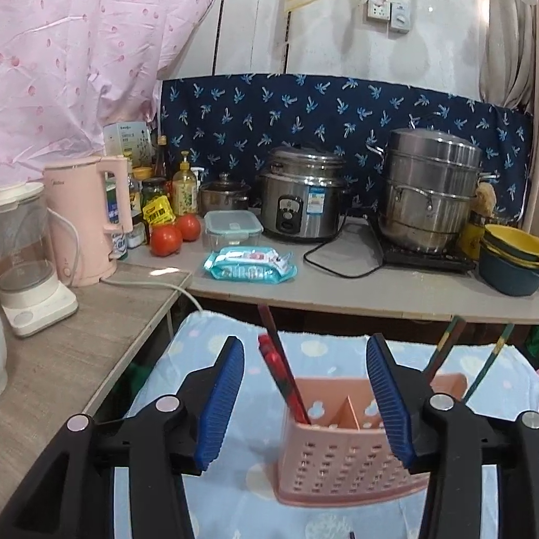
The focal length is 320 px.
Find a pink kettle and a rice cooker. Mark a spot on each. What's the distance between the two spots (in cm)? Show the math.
Pink kettle: at (88, 217), depth ≈ 50.1 cm
Rice cooker: at (303, 199), depth ≈ 86.4 cm
Difference in the image plane ≈ 41.5 cm
Depth difference = 86.4 − 50.1 = 36.3 cm
Total distance = √(difference in the image plane² + depth difference²) = √(41.5² + 36.3²) = 55.1 cm
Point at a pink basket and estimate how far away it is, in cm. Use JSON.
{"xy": [345, 461], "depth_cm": 23.6}
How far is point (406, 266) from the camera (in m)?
0.855
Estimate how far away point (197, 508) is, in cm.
24.1
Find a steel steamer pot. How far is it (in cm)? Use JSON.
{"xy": [433, 189], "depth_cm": 75.2}
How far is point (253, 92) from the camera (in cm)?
101.9
